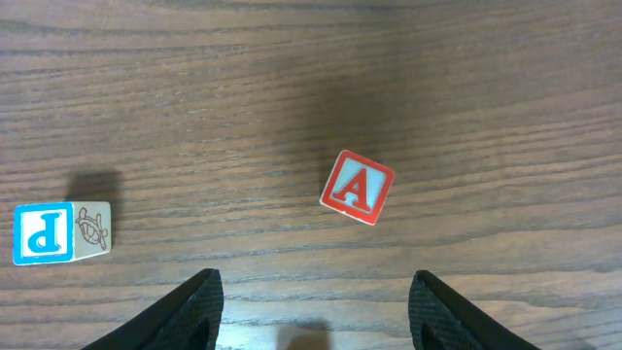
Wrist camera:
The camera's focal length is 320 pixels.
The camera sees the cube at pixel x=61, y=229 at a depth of 6.1 inches.
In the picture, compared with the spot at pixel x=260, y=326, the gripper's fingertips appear higher.
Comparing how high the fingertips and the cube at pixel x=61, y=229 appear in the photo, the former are lower.
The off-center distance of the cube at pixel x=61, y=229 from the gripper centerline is 4.9 inches to the left.
